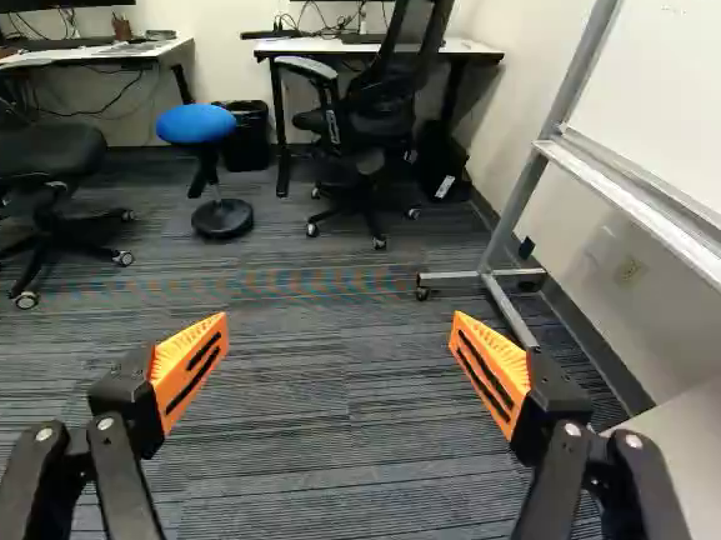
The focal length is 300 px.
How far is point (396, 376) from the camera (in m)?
1.03
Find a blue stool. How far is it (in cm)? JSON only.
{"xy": [198, 128], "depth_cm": 118.2}
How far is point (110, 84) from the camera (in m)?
1.97
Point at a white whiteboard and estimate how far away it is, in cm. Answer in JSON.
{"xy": [650, 101], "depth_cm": 60.0}
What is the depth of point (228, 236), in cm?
161.6
